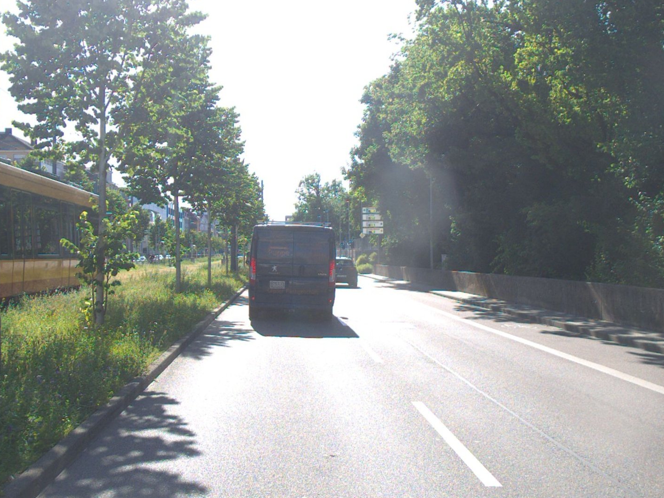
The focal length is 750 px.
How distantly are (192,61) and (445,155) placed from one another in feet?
66.3

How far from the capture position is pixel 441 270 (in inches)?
1404

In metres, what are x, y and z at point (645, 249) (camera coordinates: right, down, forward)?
(7.40, 0.02, 18.23)

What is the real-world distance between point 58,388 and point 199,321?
27.0 ft

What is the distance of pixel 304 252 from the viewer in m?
16.8

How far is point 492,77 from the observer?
23.8 metres

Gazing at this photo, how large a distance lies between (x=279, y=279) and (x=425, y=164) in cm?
2184

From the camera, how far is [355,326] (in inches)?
650

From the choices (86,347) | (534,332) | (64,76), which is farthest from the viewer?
(534,332)

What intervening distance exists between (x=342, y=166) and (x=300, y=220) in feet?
106

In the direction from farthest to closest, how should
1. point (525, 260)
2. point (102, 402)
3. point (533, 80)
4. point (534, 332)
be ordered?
point (525, 260), point (533, 80), point (534, 332), point (102, 402)

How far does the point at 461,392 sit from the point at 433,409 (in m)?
1.19

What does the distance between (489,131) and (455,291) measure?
7.00 m

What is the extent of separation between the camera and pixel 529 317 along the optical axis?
2006 centimetres

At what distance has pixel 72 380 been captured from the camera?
7.16 meters

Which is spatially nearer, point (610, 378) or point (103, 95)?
point (610, 378)

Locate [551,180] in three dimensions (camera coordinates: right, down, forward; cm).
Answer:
(777, -231, 2716)

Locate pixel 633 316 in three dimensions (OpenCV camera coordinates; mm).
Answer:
(6424, 1373, 16410)

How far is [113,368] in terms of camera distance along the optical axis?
26.4 feet

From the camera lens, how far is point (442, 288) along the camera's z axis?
109 ft

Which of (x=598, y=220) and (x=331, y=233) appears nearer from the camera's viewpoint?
(x=331, y=233)

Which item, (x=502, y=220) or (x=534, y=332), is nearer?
(x=534, y=332)

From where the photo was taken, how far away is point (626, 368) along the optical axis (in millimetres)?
10887
